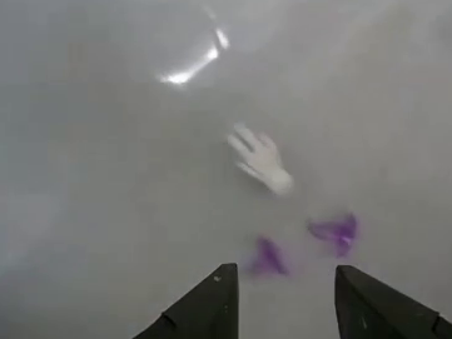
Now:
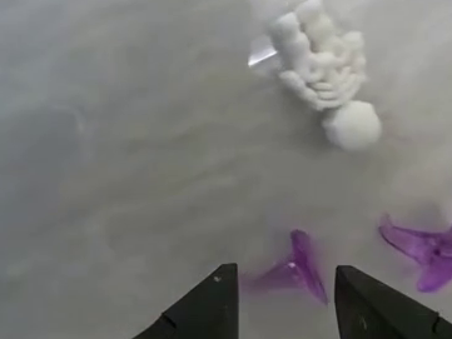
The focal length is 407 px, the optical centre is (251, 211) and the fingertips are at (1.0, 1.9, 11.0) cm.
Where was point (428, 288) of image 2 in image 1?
[341, 254]
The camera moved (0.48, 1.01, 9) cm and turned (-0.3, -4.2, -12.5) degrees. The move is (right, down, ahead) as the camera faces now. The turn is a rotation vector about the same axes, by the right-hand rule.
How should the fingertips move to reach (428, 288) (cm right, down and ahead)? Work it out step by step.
Match in image 1: (341, 254)
Lens distortion: small
Corrected for the turn = (341, 254) rotated by (0.3, 4.2, 12.5) degrees = (361, 275)
Shift in x = 361 - 428 = -67 px
Pixels from centre = 361 - 251 = 110 px
Depth = (focal length * move right - pixels from centre * move ahead) / shift = (407 * 0.48 - 110 * 9) / (-67) = (195.36 - 990) / (-67) = -794.64 / (-67) = 11.9 cm
Right of the camera = (x - centre x) * depth / focal length = (428 - 251) * 11.9 / 407 = 5.2 cm
Down from the camera = (y - centre y) * depth / focal length = (288 - 211) * 11.9 / 407 = 2.3 cm
From the fingertips = (right, down, depth) - fingertips = (5.2, 2.3, 11.9) - (1.0, 1.9, 11.0) = (4.2, 0.4, 0.9) cm
Between the fingers? maybe
